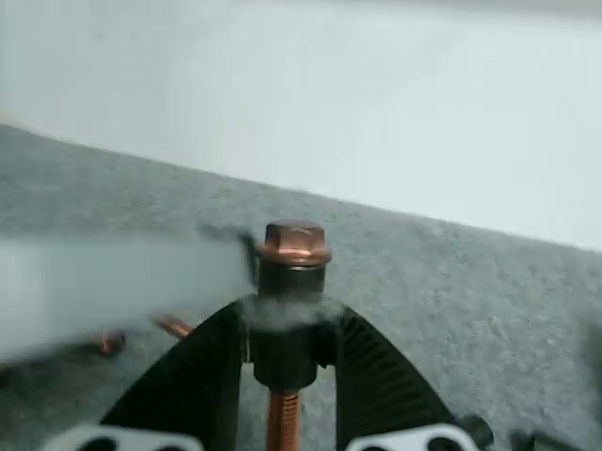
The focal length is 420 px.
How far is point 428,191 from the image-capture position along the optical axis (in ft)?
1.47

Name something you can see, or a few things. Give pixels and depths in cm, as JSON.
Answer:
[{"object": "copper bolt", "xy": [293, 241], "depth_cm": 11.0}, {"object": "black sleeve", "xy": [285, 358], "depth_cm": 11.3}]

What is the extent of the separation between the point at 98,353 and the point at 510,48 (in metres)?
0.40

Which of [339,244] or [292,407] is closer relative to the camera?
[292,407]

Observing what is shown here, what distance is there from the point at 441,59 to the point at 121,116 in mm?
396

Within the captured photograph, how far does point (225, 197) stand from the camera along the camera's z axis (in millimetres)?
480

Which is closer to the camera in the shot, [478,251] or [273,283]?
[273,283]

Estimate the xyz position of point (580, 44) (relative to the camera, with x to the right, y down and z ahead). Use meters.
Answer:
(0.225, -0.151, 0.353)

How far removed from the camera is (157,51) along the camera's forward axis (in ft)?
1.61

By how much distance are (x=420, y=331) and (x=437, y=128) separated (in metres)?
0.21

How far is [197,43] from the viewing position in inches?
18.49

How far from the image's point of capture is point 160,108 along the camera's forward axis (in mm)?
523

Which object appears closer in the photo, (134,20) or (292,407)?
(292,407)

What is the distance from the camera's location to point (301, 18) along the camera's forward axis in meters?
0.42

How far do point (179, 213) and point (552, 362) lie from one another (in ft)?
1.16

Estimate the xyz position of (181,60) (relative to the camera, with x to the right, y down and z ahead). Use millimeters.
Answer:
(-148, -188, 485)

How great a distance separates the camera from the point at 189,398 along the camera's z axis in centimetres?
8.3

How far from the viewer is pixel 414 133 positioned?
42.9 cm
